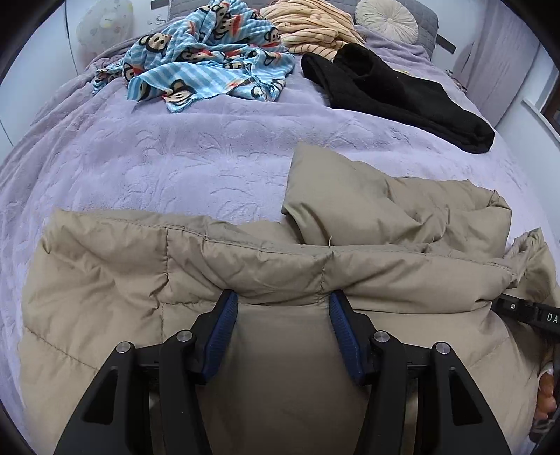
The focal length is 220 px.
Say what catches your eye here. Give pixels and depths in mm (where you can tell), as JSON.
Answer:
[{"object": "beige padded jacket", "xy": [104, 252], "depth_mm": 100}, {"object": "blue monkey-print cloth", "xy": [209, 59], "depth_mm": 282}, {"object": "round cushion", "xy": [386, 15]}, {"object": "purple bed cover", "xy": [157, 157], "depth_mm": 180}, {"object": "black garment", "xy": [395, 94], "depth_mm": 263}, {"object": "striped peach garment", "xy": [311, 27]}]

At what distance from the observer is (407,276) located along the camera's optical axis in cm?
10.9

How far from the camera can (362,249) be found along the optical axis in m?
0.11

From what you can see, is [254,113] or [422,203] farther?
[254,113]

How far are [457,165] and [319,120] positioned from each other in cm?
24.6

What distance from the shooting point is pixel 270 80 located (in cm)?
26.2

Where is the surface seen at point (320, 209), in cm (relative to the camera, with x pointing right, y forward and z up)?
(2.3, 12.3, 1.6)

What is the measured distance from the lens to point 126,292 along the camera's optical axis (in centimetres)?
10.7

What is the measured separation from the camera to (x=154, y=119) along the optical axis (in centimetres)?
19.4

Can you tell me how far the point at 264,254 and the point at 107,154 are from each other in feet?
0.79

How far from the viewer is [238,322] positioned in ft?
0.36

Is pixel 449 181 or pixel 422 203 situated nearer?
pixel 422 203

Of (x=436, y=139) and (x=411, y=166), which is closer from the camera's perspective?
(x=411, y=166)

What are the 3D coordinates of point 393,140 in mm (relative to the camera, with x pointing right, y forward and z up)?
(150, 237, 128)

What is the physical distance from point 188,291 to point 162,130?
0.18m

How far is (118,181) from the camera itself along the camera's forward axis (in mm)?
165

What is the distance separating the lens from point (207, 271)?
107 millimetres

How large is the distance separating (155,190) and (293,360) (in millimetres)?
170
